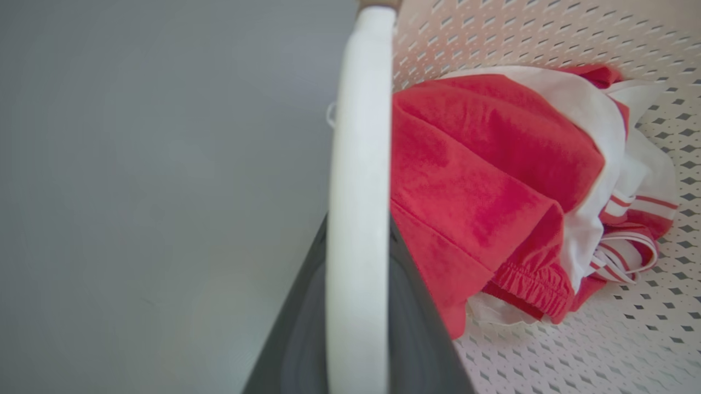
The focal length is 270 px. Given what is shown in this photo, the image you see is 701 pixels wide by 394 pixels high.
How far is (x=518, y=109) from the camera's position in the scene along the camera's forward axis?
0.13 meters

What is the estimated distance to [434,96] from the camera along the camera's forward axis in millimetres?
137

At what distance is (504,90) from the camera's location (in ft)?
0.45

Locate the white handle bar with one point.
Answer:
[358, 219]

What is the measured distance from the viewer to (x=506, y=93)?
13.6cm
